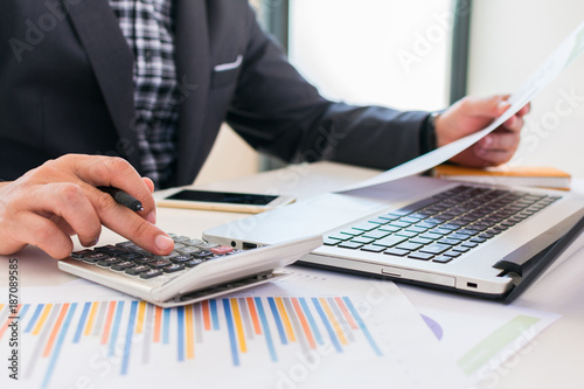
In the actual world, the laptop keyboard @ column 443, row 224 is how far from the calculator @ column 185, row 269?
22.5 centimeters.
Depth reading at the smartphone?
84.2 centimeters.
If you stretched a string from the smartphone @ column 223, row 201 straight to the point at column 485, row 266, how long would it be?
29.7 centimeters.
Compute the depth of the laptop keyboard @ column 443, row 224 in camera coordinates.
72.3 centimeters.
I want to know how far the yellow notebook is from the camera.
93.6 centimeters.
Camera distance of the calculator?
62.3 centimeters.
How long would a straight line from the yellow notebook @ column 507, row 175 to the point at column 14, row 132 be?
52.3 centimeters.
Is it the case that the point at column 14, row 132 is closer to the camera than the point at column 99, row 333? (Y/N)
N.
